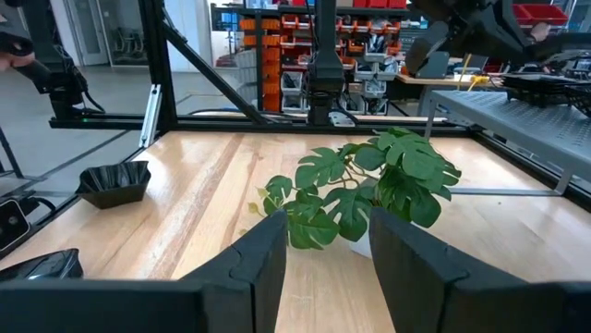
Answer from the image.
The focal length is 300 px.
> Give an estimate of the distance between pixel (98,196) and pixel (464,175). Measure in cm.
57.0 cm
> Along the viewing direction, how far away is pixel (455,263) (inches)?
2.6 in
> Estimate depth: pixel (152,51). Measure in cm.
63.0 cm
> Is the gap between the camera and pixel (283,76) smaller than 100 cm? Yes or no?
no
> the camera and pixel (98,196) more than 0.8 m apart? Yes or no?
no
